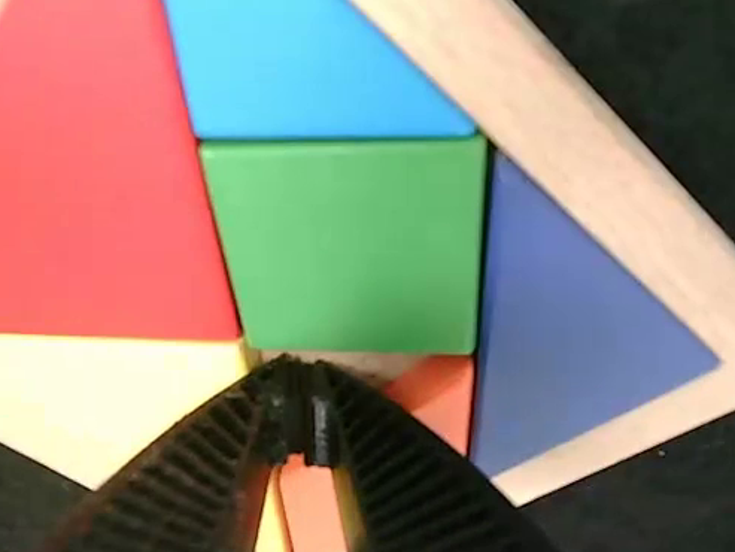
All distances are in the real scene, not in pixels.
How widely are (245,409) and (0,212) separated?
48 mm

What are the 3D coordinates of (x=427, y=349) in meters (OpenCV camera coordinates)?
(0.010, 0.012, 0.110)

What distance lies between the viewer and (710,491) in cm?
13.5

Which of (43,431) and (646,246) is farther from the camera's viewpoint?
(43,431)

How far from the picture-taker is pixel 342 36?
0.265 feet

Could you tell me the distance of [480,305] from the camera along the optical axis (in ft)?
0.345

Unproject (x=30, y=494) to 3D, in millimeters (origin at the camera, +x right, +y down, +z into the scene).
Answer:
(-77, 50, 153)

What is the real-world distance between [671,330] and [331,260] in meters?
0.052

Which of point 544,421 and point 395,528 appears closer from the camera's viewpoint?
point 395,528

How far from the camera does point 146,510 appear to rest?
9.0cm

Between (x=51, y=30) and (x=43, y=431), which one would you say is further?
(x=43, y=431)

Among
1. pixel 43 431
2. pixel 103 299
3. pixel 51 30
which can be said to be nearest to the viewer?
pixel 51 30

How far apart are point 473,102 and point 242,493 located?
6.2 cm

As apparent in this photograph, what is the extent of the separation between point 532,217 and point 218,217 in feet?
0.144

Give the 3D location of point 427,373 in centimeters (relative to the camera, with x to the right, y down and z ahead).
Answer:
(1.0, 1.7, 11.8)

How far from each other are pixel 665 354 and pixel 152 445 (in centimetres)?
8.0

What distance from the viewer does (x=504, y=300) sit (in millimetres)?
103

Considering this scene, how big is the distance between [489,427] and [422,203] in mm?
48

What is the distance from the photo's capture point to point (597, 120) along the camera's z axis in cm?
8.4

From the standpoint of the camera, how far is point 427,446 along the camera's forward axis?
103 mm

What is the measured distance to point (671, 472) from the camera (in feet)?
0.434

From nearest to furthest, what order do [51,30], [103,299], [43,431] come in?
[51,30] → [103,299] → [43,431]

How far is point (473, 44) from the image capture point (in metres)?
0.080
